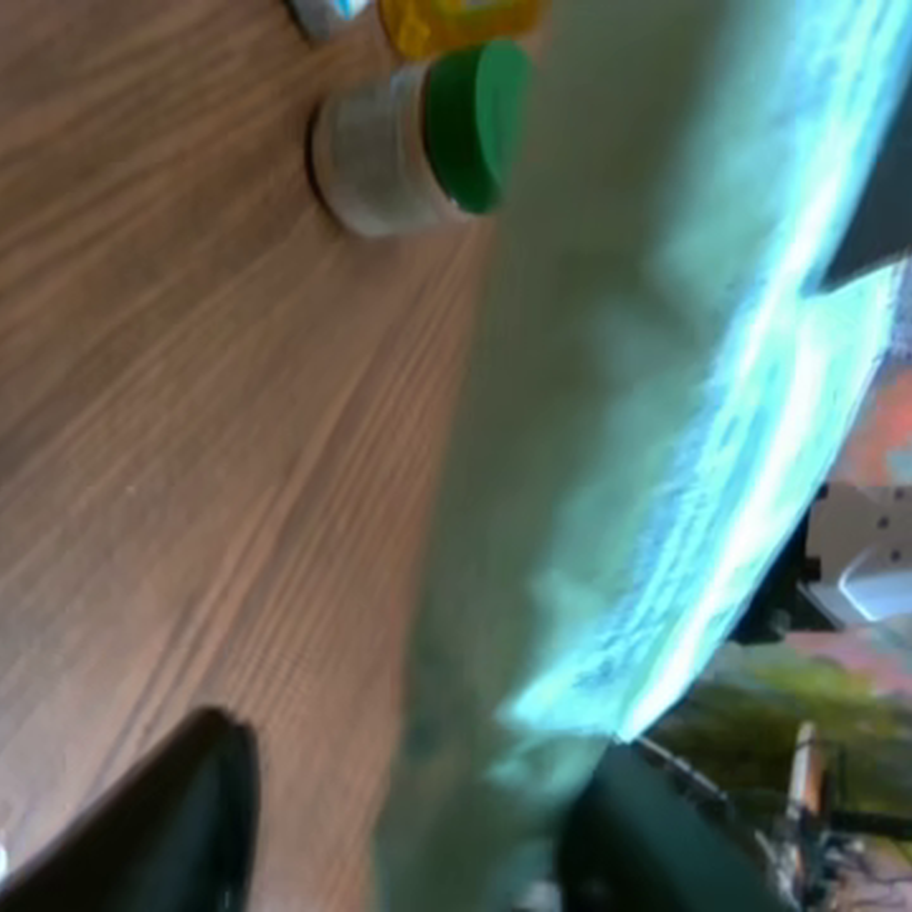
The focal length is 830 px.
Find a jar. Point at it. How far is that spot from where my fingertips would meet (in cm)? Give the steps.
Where the fingertips would meet: at (384, 749), depth ≈ 9.5 cm
Jar: at (416, 135), depth ≈ 32.3 cm
Forward = object depth − fingertip depth = 32.3 − 9.5 = 22.8 cm
Right of the fingertips ≈ 1.0 cm
Down from the fingertips ≈ -16.1 cm
Straight-line distance = √(forward² + right² + down²) = √(22.8² + 1.0² + (-16.1)²) = 27.9 cm
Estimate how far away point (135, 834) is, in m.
0.064
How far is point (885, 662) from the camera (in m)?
1.321
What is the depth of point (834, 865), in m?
1.456
